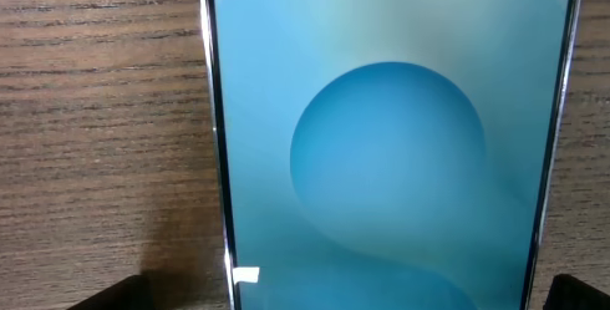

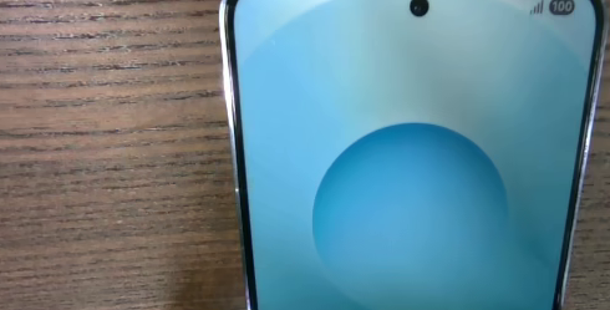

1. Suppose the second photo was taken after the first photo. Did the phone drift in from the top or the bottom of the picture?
the top
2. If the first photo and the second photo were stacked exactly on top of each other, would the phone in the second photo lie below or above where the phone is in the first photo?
below
